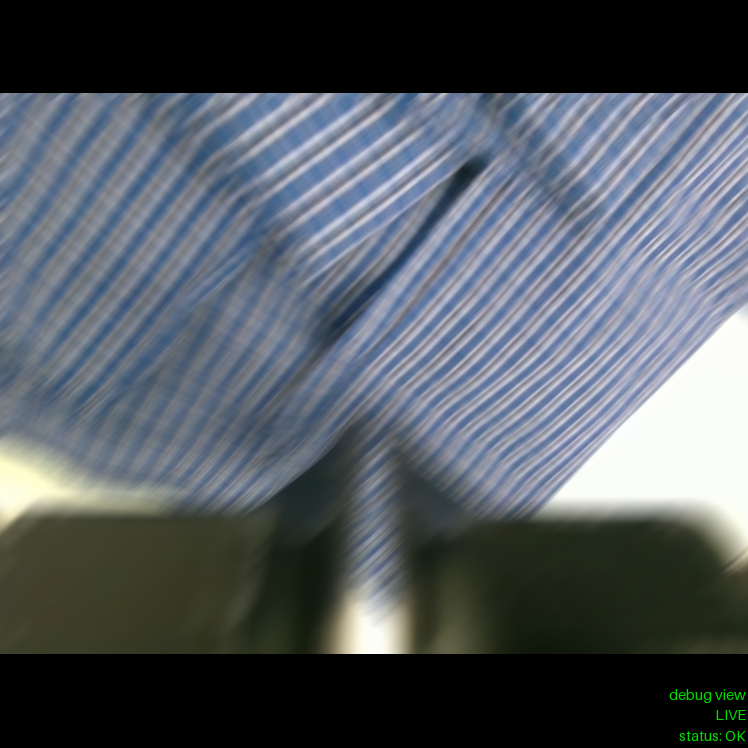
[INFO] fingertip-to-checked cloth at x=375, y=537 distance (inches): 2.6
